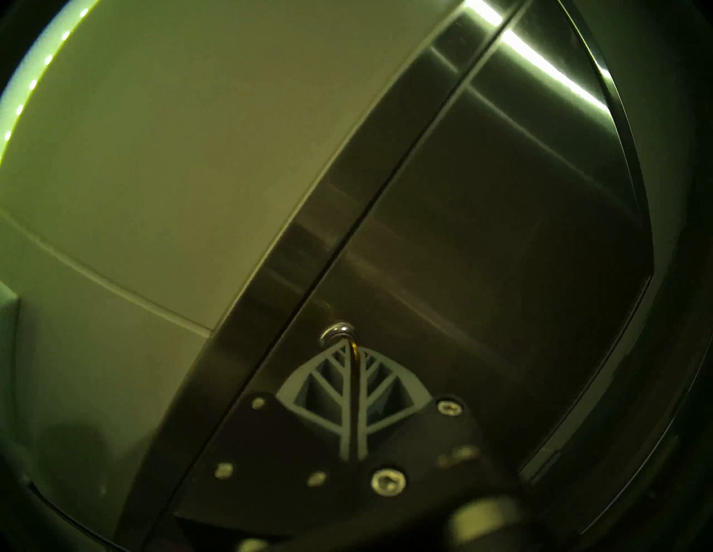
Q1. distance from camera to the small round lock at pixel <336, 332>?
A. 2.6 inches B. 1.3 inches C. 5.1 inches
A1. C.

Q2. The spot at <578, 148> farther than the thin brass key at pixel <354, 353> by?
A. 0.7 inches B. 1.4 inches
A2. B.

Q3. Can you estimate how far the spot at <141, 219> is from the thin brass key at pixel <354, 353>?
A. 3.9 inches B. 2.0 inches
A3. A.

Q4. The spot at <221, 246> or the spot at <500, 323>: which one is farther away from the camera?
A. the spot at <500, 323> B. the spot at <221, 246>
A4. A.

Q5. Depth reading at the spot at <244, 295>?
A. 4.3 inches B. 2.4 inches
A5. A.

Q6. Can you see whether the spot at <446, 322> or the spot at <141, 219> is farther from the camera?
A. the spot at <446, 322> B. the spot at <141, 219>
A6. A.

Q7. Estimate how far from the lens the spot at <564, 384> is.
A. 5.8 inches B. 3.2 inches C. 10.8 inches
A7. C.

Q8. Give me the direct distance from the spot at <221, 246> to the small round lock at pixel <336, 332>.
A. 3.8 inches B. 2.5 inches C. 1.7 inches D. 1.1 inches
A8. B.

